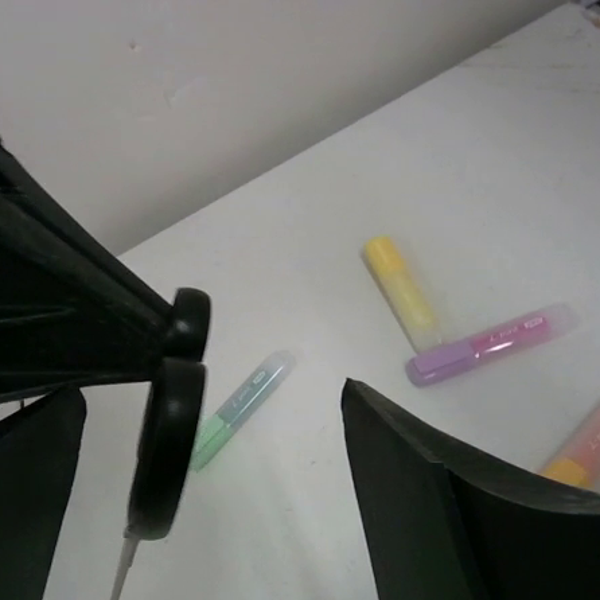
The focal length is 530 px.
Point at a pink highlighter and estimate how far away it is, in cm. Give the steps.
Location: (541, 326)
Edge pixels: (408, 375), (573, 314)
Span in the image = √((573 - 408)² + (375 - 314)²) = 176 px
Actual span ≈ 12.2 cm
Depth = focal length × actual span / span in the image = 530 × 12.2 / 176 = 36.7 cm
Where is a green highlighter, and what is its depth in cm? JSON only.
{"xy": [211, 436], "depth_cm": 42.0}
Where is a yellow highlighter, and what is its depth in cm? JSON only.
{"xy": [409, 306], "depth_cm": 41.6}
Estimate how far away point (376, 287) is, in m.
0.454
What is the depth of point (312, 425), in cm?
40.9
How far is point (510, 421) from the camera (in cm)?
35.5
